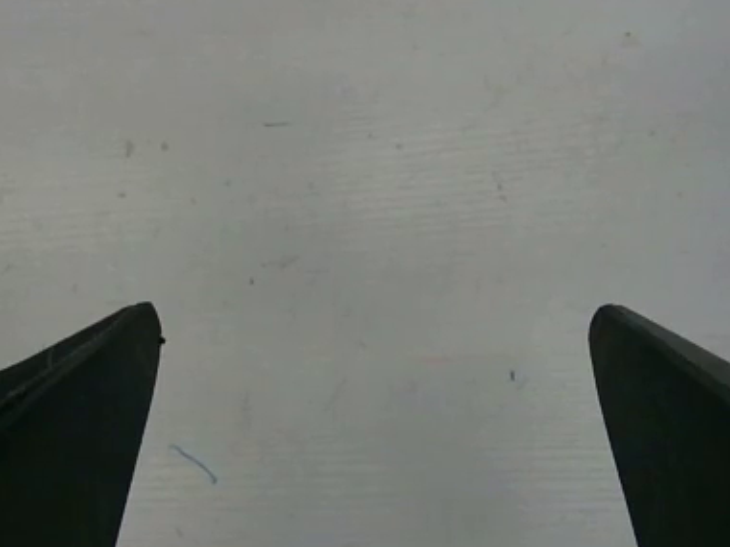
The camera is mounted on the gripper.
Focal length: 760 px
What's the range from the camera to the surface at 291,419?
Somewhere near 31.2 cm.
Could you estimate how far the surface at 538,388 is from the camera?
Roughly 30.6 cm.
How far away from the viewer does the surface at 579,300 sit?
About 30.4 cm from the camera.
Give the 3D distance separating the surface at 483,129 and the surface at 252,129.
Roughly 9.5 cm in a straight line.
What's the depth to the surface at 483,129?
30.5 cm.
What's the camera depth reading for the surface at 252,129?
About 31.2 cm.
